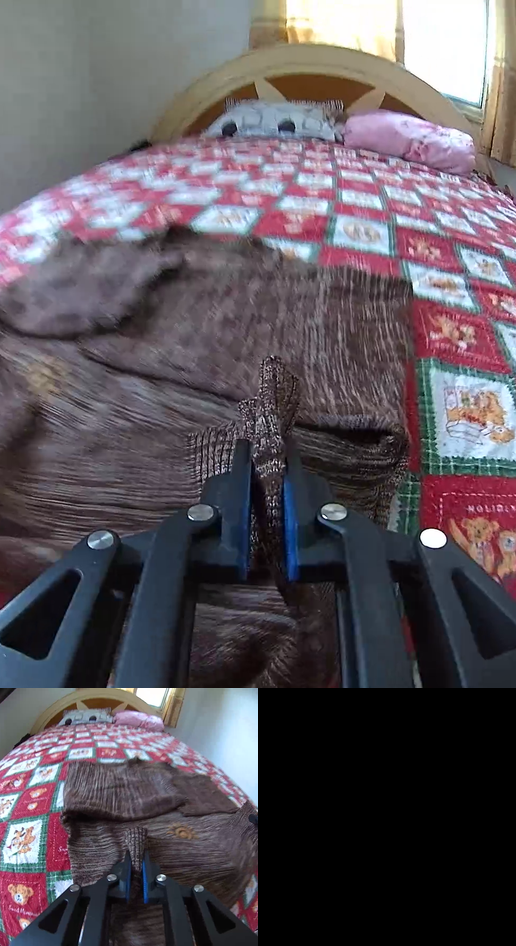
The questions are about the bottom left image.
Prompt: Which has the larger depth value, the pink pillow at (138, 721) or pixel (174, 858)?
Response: The pink pillow at (138, 721).

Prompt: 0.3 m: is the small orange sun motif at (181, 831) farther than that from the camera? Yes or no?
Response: No.

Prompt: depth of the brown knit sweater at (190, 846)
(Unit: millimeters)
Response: 154 mm.

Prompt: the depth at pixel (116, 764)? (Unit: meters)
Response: 0.287 m.

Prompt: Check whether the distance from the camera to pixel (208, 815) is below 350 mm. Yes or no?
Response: Yes.

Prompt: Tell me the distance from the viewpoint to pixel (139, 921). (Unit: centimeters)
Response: 8.8 cm.

